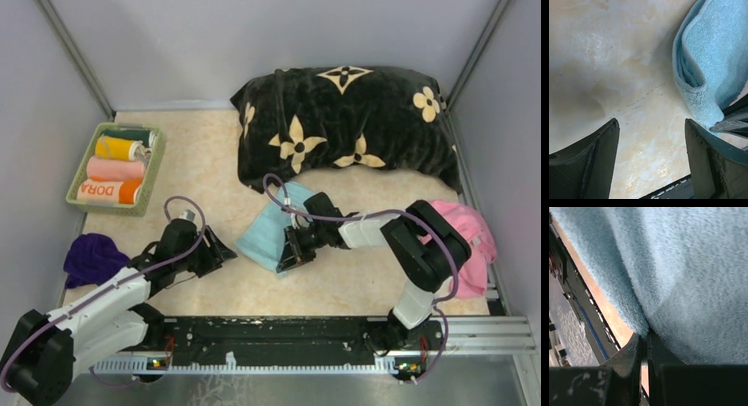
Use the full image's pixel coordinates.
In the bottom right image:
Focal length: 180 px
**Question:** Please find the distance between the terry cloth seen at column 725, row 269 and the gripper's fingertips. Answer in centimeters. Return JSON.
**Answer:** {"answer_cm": 8.4}

